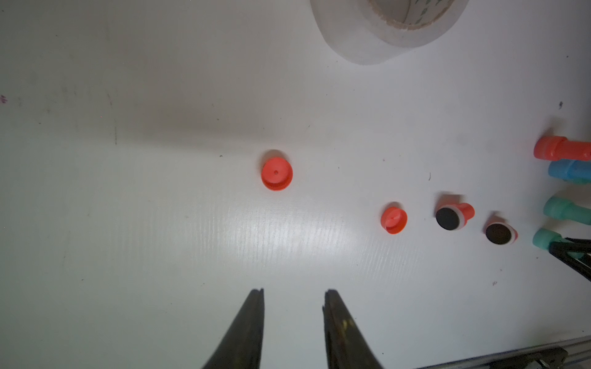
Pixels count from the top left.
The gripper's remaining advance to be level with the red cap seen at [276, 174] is 96 millimeters.
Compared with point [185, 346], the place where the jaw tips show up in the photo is higher.
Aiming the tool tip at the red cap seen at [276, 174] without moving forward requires 15 millimeters to the left and 17 millimeters up.
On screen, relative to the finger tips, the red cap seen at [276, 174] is higher.
